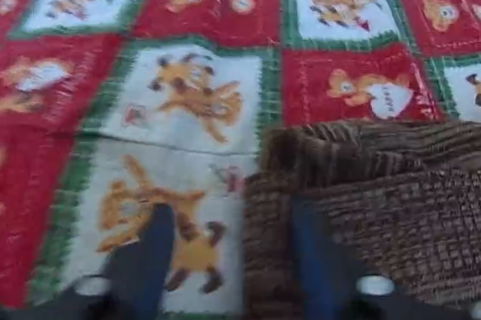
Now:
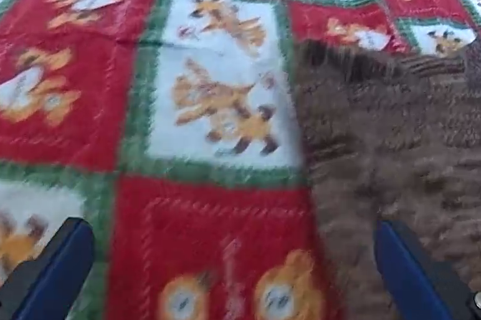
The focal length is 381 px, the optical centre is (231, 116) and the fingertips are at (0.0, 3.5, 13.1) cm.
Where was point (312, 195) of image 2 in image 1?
out of view
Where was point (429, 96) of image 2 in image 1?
[431, 198]
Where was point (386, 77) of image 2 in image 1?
[384, 176]
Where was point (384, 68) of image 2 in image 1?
[384, 163]
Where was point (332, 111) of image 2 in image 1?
[275, 252]
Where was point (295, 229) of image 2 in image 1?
out of view
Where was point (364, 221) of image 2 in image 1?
out of view
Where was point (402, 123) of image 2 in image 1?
[382, 252]
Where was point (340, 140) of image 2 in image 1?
[277, 296]
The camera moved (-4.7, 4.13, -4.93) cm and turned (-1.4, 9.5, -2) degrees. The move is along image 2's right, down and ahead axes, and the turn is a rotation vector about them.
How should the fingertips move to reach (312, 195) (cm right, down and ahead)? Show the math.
In image 1: out of view, so can't triangulate
Depth by eye ≈ 15.5 cm
Right of the camera = (x - centre x) · depth / focal length = (312 - 231) · 15.5 / 381 = 3.3 cm
Down from the camera = (y - centre y) · depth / focal length = (195 - 116) · 15.5 / 381 = 3.2 cm
Offset = (right, down, depth) - fingertips = (3.3, 3.2, 15.5) - (0.0, 3.5, 13.1) = (3.3, -0.3, 2.4) cm
Would closing now pinch that exact spot? no
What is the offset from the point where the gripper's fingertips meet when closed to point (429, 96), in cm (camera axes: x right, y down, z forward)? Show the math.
In image 1: (431, 198)
Lens distortion: too large to triangulate
Depth by eye ≈ 18.8 cm
Right of the camera ≈ 10.8 cm
Down from the camera ≈ -1.1 cm
Offset = (right, down, depth) - fingertips = (10.8, -1.1, 18.8) - (0.0, 3.5, 13.1) = (10.8, -4.6, 5.7) cm
Would closing now pinch that exact spot? no
